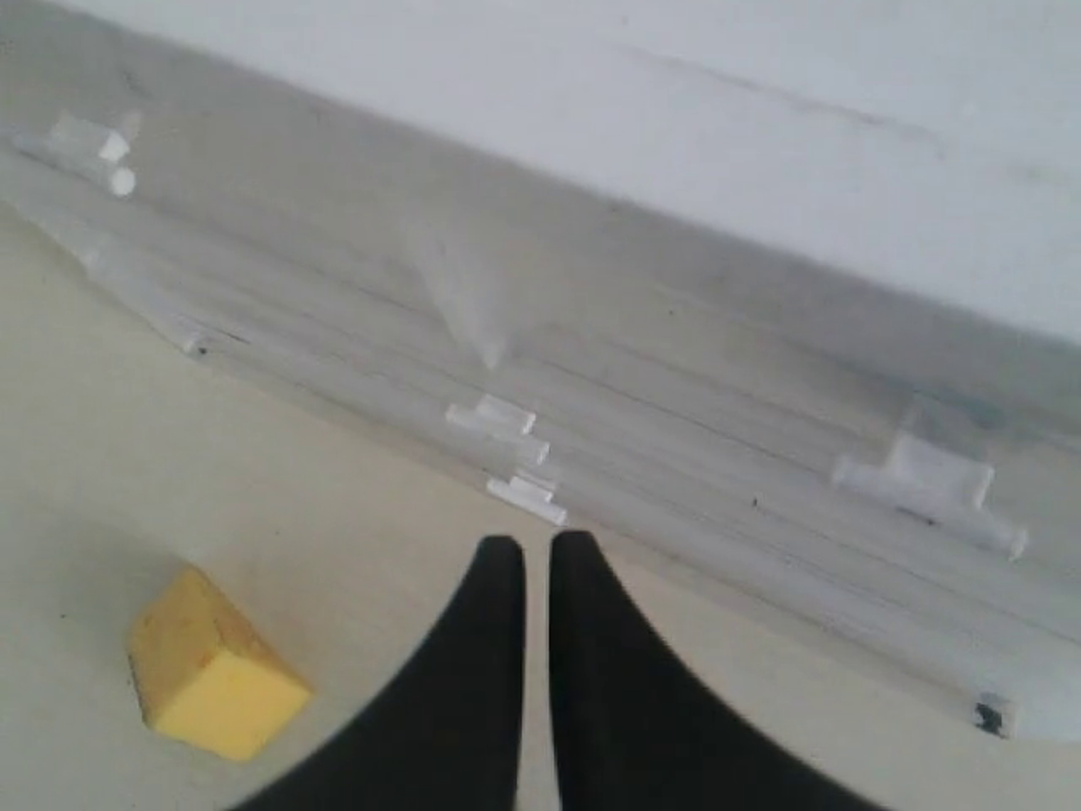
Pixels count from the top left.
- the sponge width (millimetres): 70
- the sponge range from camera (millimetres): 267
